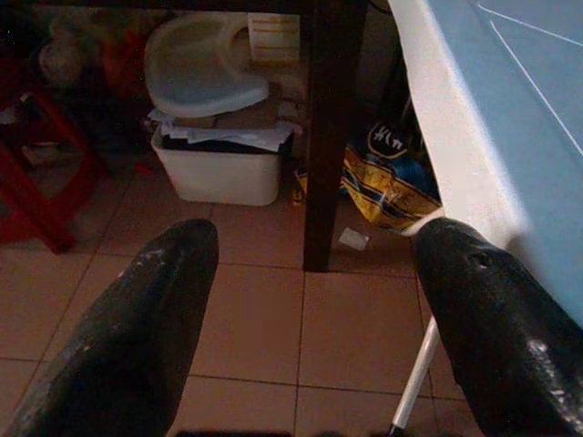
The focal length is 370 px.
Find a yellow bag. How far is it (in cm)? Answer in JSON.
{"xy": [387, 182], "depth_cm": 83.0}
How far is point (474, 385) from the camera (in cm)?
7.1
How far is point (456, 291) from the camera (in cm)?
7.7
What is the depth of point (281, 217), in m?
1.001
